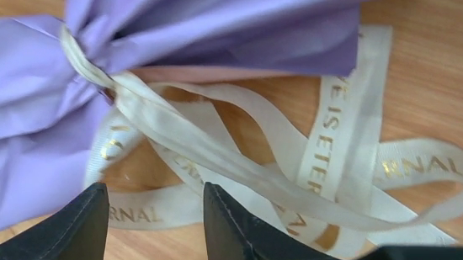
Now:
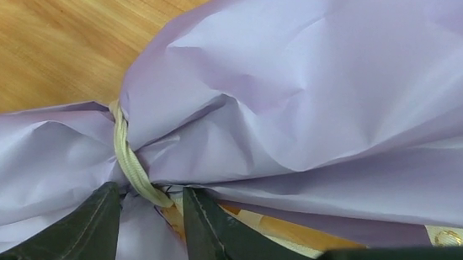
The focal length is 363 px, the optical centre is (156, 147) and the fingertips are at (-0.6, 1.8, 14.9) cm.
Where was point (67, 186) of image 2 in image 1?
[26, 75]
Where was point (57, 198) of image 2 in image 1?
[19, 87]
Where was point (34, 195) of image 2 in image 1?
out of view
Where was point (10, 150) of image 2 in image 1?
out of view
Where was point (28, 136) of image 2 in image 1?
out of view
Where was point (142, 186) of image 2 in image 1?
[84, 67]
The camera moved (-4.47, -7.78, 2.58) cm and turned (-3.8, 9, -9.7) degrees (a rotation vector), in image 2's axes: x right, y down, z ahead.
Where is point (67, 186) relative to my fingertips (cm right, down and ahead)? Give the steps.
Same point in image 1: (26, 75)
Lens distortion: small
Corrected for the turn = (26, 75) rotated by (3.8, -9, 9.7) degrees = (-28, 16)
Shift in y = 16 - 186 = -170 px
Pixels from centre = 16 - 147 = -131 px
Depth = (focal length · move down - pixels from centre · move ahead) / shift = (363 · (-7.78) - (-131) · 2.58) / (-170) = (-2824.14 - (-337.98)) / (-170) = -2486.16 / (-170) = 14.6 cm
Right of the camera = (x - centre x) · depth / focal length = (67 - 156) · 14.6 / 363 = -3.6 cm
Down from the camera = (y - centre y) · depth / focal length = (186 - 147) · 14.6 / 363 = 1.6 cm
Offset = (right, down, depth) - fingertips = (-3.6, 1.6, 14.6) - (-0.6, 1.8, 14.9) = (-3.0, -0.2, -0.3) cm
Would closing now pinch that exact spot? maybe
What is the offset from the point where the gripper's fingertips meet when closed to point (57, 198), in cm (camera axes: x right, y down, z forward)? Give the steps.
Same point in image 1: (19, 87)
Lens distortion: small
Corrected for the turn = (19, 87) rotated by (3.8, -9, 9.7) degrees = (-38, 27)
Shift in y = 27 - 198 = -171 px
Pixels from centre = 27 - 147 = -120 px
Depth = (focal length · move down - pixels from centre · move ahead) / shift = (363 · (-7.78) - (-120) · 2.58) / (-171) = (-2824.14 - (-309.6)) / (-171) = -2514.54 / (-171) = 14.7 cm
Right of the camera = (x - centre x) · depth / focal length = (57 - 156) · 14.7 / 363 = -4.0 cm
Down from the camera = (y - centre y) · depth / focal length = (198 - 147) · 14.7 / 363 = 2.1 cm
Offset = (right, down, depth) - fingertips = (-4.0, 2.1, 14.7) - (-0.6, 1.8, 14.9) = (-3.4, 0.3, -0.2) cm
Would closing now pinch that exact spot? maybe
